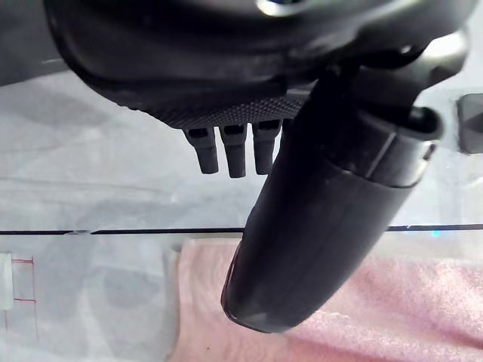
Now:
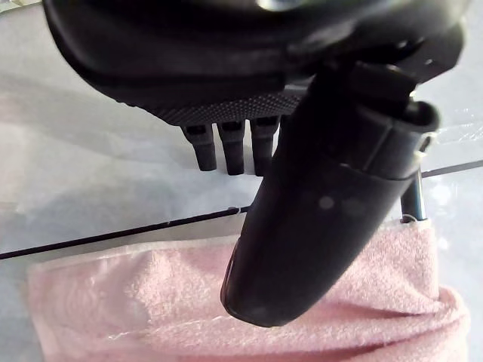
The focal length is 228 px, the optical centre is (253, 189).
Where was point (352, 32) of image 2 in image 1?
on the gripper
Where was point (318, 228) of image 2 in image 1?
on the gripper
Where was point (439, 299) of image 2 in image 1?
out of view
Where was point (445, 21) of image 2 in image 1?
on the gripper
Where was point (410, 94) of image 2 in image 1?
on the gripper
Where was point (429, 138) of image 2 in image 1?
on the gripper
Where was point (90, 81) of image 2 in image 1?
on the gripper
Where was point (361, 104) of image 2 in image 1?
on the gripper
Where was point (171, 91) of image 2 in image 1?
on the gripper
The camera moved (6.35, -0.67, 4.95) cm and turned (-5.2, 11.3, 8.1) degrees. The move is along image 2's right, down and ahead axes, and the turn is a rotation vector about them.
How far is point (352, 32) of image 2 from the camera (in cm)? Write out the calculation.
In image 1: it moves with the camera, so can't triangulate
Depth ≈ 4.4 cm
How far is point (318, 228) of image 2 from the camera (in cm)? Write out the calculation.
In image 1: it moves with the camera, so can't triangulate
Depth ≈ 4.9 cm
